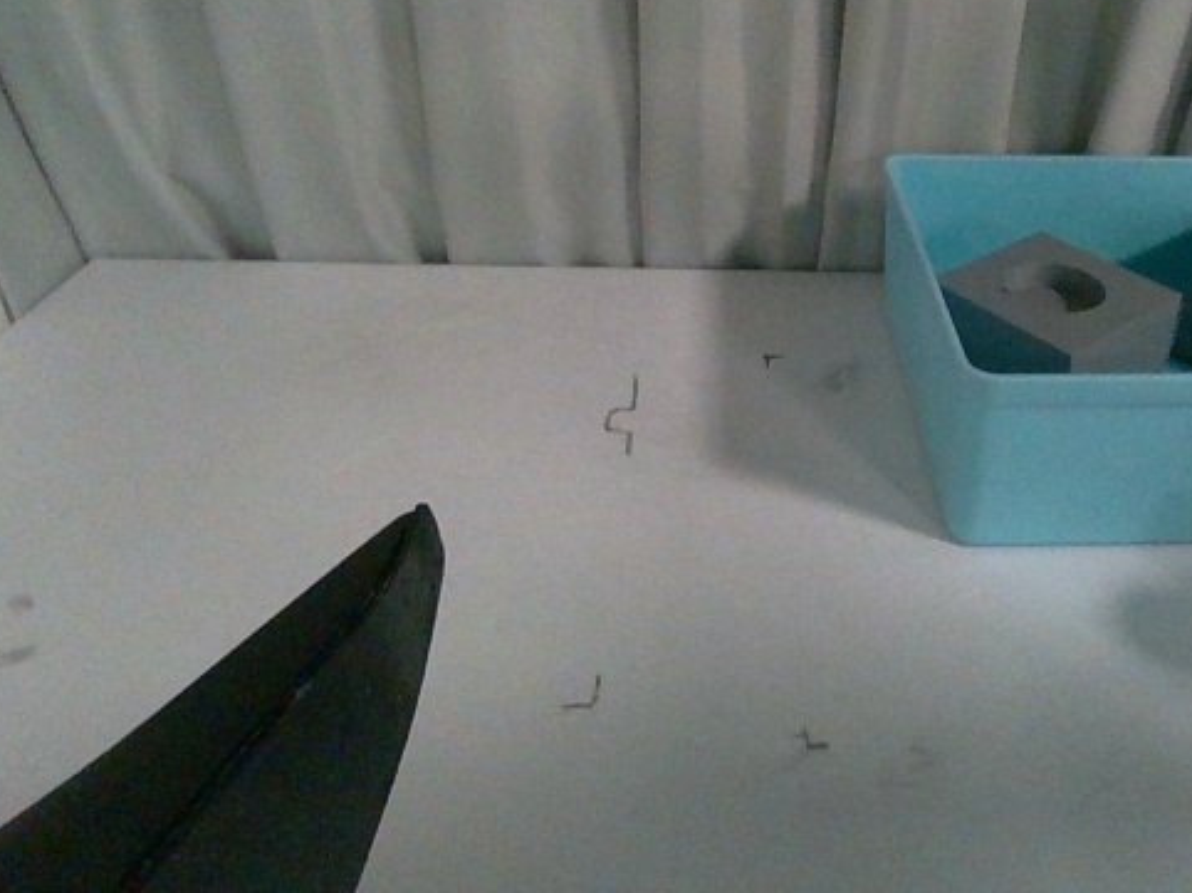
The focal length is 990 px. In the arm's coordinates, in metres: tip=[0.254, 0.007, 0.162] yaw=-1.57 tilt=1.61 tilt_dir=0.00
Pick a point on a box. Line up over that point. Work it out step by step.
Box: at (1044, 441)
Spot straight below the gripper: below the image
Offset right in the image: about 0.133 m
Offset up in the image: about 0.267 m
Image right, in the arm's axes = (cos(yaw), sin(yaw)) = (cos(-1.57), sin(-1.57)) = (0.001, -1.000)
Image up, in the arm's axes = (-sin(yaw), cos(yaw)) = (1.000, 0.001)
Move = offset right * image right + offset up * image up = 0.133 * (0.001, -1.000) + 0.267 * (1.000, 0.001) = (0.267, -0.133) m
New position = tip + move = (0.254, 0.007) + (0.267, -0.133) = (0.521, -0.126) m
Length of the move = sqrt(0.267^2 + (-0.133)^2) = 0.298 m
Lined up to begin with (within 0.02 m)? 0.298 >= 0.02, so no
